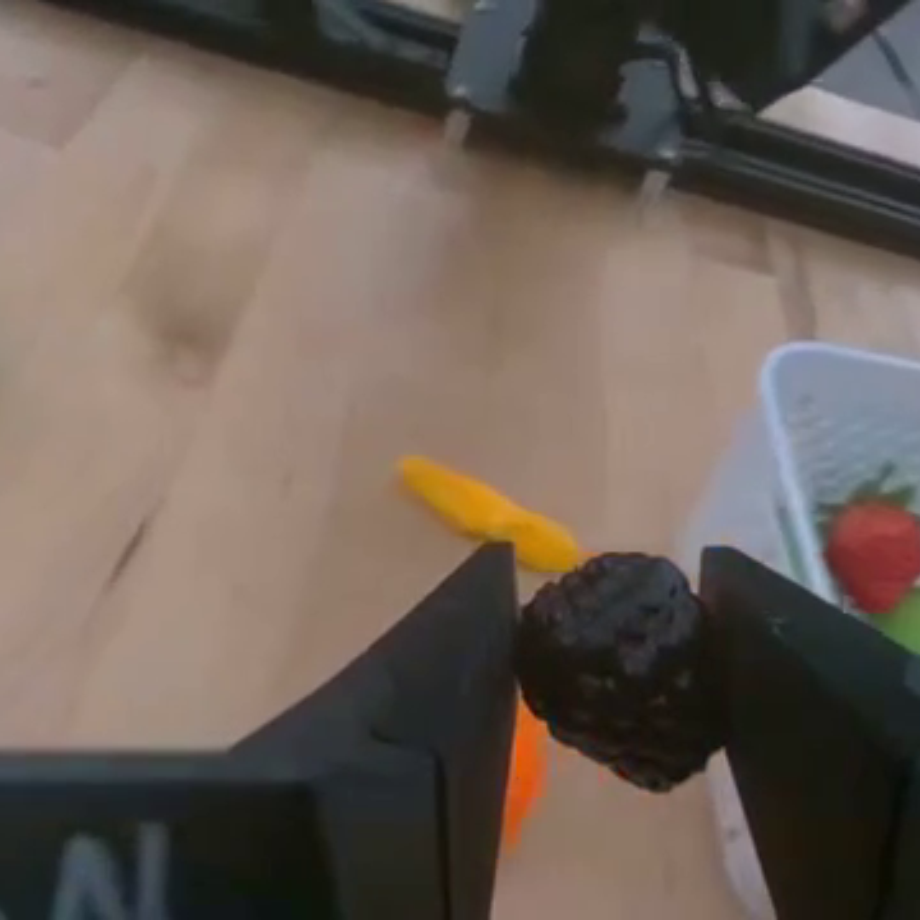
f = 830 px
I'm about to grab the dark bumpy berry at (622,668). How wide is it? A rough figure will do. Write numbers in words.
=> Two centimetres.
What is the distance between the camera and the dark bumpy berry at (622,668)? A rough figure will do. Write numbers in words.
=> Nine centimetres.
